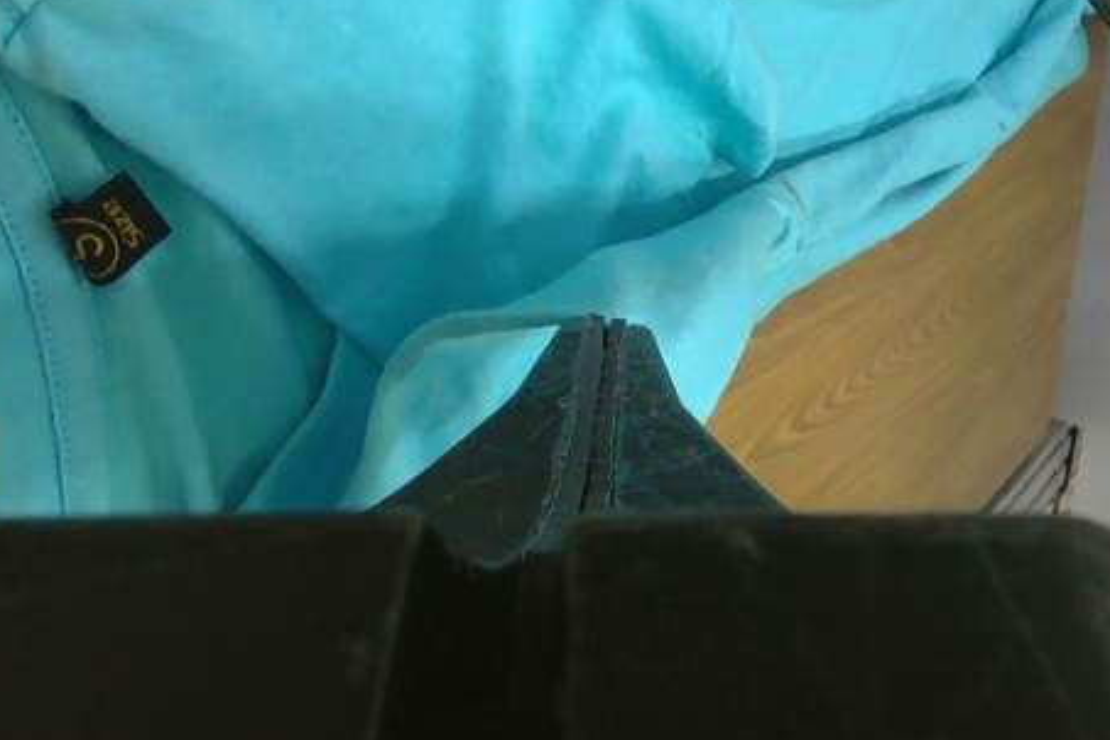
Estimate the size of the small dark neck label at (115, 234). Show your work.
Actual size ≈ 1.4 cm
Opposite edges: (90, 196), (135, 264)
Size in pixels = √((135 - 90)² + (264 - 196)²) = 82 px
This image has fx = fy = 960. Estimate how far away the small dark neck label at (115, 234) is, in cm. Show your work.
Distance = focal length · actual size / size in pixels = 960 · 1.4 / 82 = 16.4 cm
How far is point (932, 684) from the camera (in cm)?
3.0
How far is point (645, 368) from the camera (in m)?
0.118
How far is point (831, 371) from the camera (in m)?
0.442
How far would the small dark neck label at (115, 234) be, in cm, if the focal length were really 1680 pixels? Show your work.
Distance = focal length · actual size / size in pixels = 1680 · 1.4 / 82 = 28.7 cm
